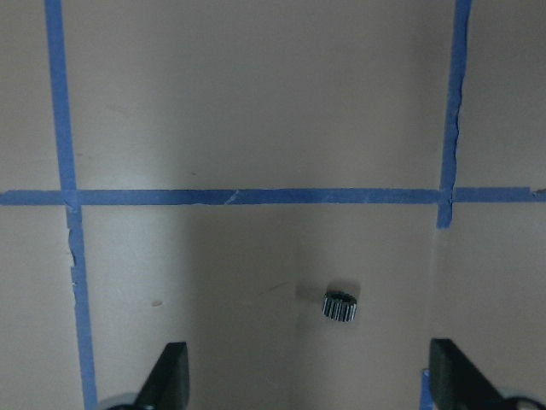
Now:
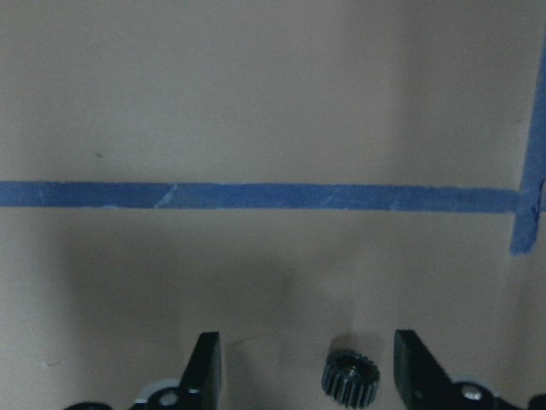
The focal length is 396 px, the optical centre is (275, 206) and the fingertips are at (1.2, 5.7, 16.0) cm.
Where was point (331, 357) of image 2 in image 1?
[328, 294]
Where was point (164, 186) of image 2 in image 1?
[230, 191]
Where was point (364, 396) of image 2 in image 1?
[347, 312]
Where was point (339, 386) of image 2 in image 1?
[333, 310]
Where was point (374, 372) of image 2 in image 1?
[353, 300]
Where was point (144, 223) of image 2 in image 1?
[218, 213]
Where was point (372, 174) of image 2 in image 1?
[352, 182]
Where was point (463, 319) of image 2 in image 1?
[408, 270]
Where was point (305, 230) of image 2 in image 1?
[313, 216]
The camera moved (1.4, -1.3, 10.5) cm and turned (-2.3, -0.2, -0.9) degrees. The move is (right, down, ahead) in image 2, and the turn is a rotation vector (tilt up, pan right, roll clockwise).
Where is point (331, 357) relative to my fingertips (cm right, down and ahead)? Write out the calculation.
Match in image 1: (328, 294)
Lens distortion: small
Corrected for the turn = (328, 294) rotated by (2.3, 0.2, 0.9) degrees = (328, 278)
Parallax in y = 278 - 357 = -79 px
Pixels from centre = 278 - 206 = 72 px
Depth = (focal length * move down - pixels from centre * move ahead) / parallax = (396 * (-1.3) - 72 * 10.5) / (-79) = (-514.8 - 756) / (-79) = -1270.8 / (-79) = 16.1 cm
Right of the camera = (x - centre x) * depth / focal length = (331 - 275) * 16.1 / 396 = 2.3 cm
Down from the camera = (y - centre y) * depth / focal length = (357 - 206) * 16.1 / 396 = 6.1 cm
From the fingertips = (right, down, depth) - fingertips = (2.3, 6.1, 16.1) - (1.2, 5.7, 16.0) = (1.1, 0.4, 0.1) cm
Would closing now pinch that exact spot? yes
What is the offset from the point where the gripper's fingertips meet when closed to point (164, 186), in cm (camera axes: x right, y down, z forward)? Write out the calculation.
Match in image 1: (230, 191)
Lens distortion: small
Corrected for the turn = (230, 191) rotated by (2.3, 0.2, 0.9) degrees = (232, 174)
Parallax in x = 232 - 164 = 68 px
Pixels from centre = 232 - 275 = -43 px
Depth = (focal length * move right - pixels from centre * move ahead) / parallax = (396 * 1.4 - (-43) * 10.5) / 68 = (554.4 - (-451.5)) / 68 = 1005.9 / 68 = 14.8 cm
Right of the camera = (x - centre x) * depth / focal length = (164 - 275) * 14.8 / 396 = -4.1 cm
Down from the camera = (y - centre y) * depth / focal length = (186 - 206) * 14.8 / 396 = -0.7 cm
From the fingertips = (right, down, depth) - fingertips = (-4.1, -0.7, 14.8) - (1.2, 5.7, 16.0) = (-5.3, -6.4, -1.2) cm
Would closing now pinch that exact spot? no
